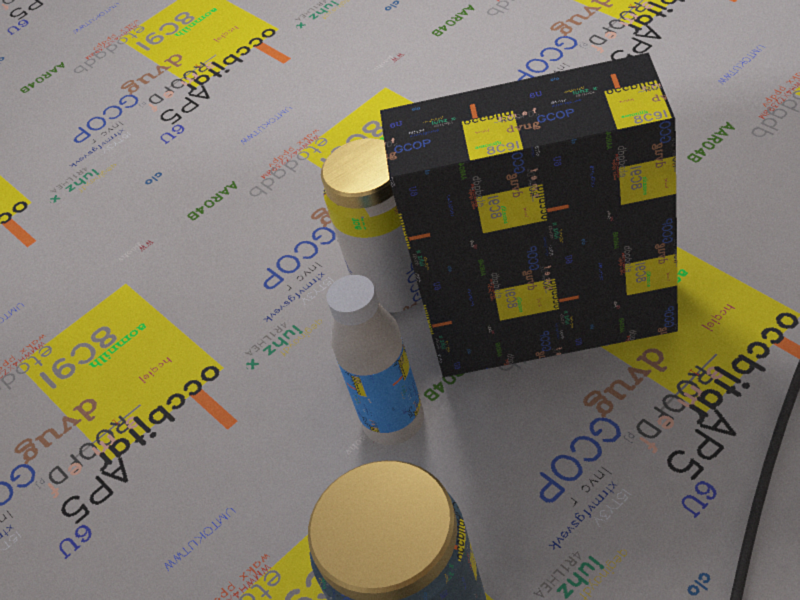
Query: What depth does the camera see the bottle near (373, 362) at?
Options: 156.7 centimeters | 340.2 centimeters | 72.2 centimeters
Result: 72.2 centimeters
Query: What depth does the camera see point (709, 469) at?
Options: 33.8 centimeters | 344.1 centimeters | 158.8 centimeters | 73.3 centimeters
Result: 73.3 centimeters
Query: What depth does the camera see the box near (540, 213) at?
Options: 41.3 centimeters | 120.7 centimeters | 206.5 centimeters | 70.6 centimeters
Result: 70.6 centimeters
Query: What depth does the camera see the jar near (369, 222) at?
Options: 52.0 centimeters | 78.8 centimeters
Result: 78.8 centimeters
Query: What depth does the camera see point (19, 457) at?
Options: 136.7 centimeters | 84.6 centimeters
Result: 84.6 centimeters
Query: What depth does the camera see point (477, 296) at?
Options: 75.7 centimeters | 35.8 centimeters
Result: 75.7 centimeters
